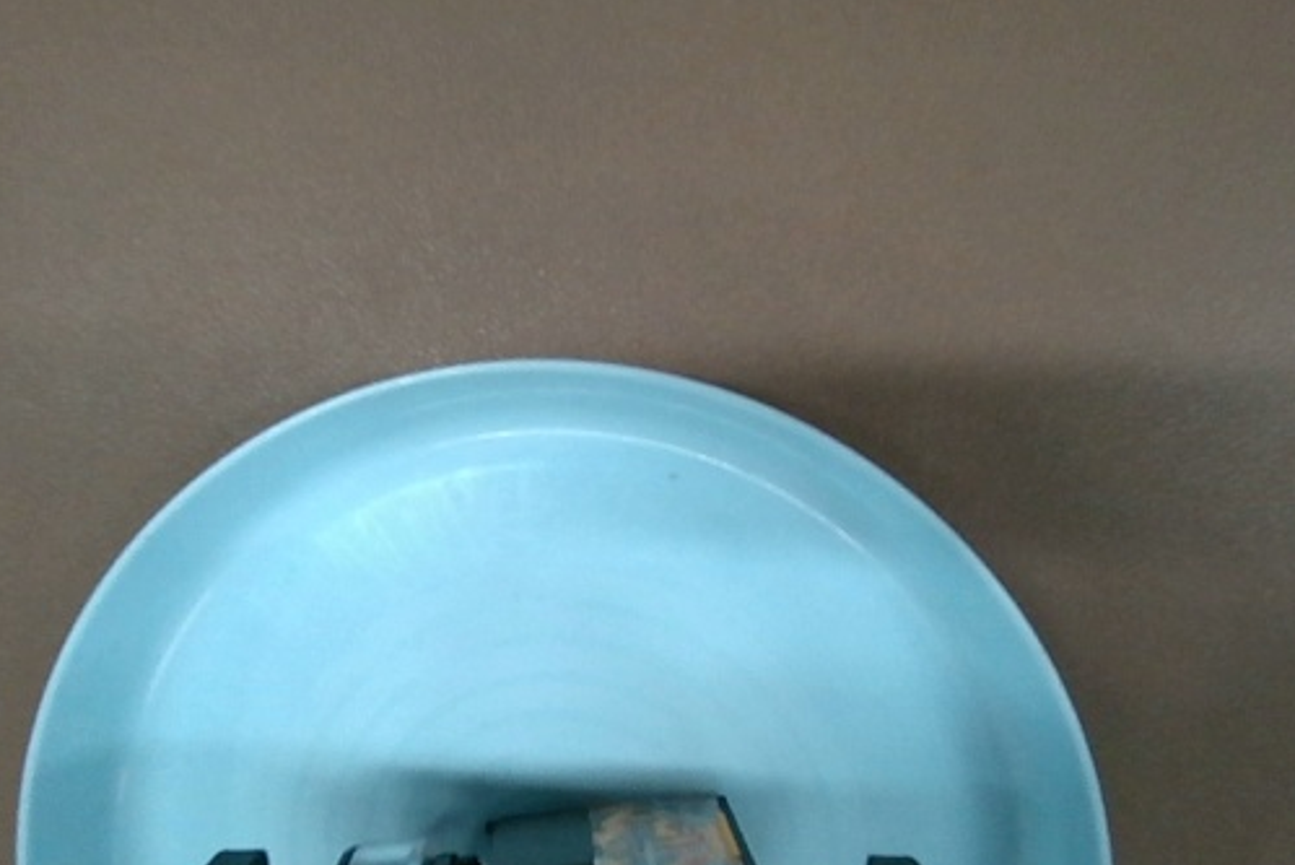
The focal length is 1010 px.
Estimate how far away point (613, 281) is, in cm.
17.3
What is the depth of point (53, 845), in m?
0.174
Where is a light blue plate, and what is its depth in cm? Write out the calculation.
Location: (463, 596)
Endpoints: (32, 752), (1086, 752)
Span in the image = 1086 - 32 = 1054 px
Physical span ≈ 17.4 cm
Distance from the camera = focal length × physical span / span in the image = 1010 × 17.4 / 1054 = 16.7 cm
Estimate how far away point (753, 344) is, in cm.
17.2
